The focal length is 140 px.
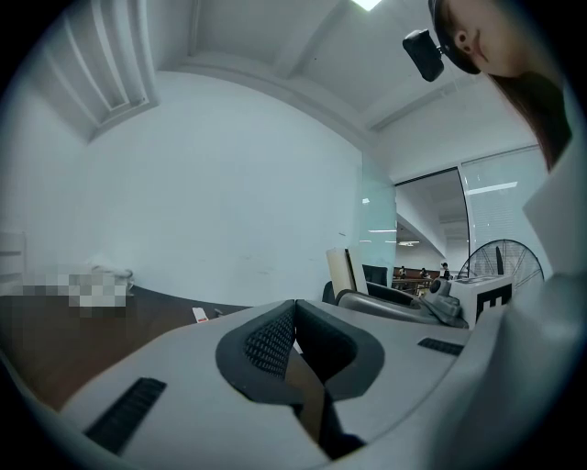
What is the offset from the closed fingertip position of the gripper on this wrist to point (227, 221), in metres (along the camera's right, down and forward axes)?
(-0.459, -0.141, 0.757)

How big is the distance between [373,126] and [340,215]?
2.386 meters

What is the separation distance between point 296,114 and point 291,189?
36.71 inches

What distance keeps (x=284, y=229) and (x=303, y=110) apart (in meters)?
1.801

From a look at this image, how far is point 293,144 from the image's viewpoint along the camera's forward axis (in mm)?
1157

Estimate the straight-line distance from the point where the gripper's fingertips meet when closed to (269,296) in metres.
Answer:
0.956

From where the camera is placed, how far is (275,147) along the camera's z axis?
107.2cm

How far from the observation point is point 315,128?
1.317 m

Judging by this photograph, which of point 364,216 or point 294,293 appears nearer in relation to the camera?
point 294,293

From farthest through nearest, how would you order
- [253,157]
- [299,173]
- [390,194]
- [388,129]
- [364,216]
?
[388,129]
[390,194]
[364,216]
[299,173]
[253,157]

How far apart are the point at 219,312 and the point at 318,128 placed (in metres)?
1.931

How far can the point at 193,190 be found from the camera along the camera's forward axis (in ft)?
2.547

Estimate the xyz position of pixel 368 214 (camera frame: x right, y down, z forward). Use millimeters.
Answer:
(854, -239, 1497)

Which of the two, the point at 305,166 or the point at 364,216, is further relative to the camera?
the point at 364,216

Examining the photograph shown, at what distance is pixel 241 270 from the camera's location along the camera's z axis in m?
0.885

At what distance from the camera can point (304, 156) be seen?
1.201 meters

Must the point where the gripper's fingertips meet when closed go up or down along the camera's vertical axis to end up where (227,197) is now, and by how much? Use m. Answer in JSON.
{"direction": "up", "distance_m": 0.307}

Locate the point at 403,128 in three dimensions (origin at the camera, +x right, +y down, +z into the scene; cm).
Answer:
(209.2, -206.9, 187.1)

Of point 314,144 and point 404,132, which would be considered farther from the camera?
point 404,132

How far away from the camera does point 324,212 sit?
1.255 m

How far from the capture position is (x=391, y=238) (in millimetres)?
1691

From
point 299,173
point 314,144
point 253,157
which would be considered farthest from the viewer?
point 314,144

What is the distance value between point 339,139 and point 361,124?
126.6 cm

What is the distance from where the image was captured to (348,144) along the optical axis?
1.550 m

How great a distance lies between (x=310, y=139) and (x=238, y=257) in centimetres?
130.7

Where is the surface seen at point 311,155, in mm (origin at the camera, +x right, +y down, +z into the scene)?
(162, -777, 1245)

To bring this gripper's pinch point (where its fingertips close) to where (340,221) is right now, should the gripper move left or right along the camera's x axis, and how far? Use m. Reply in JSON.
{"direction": "right", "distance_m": 0.452}
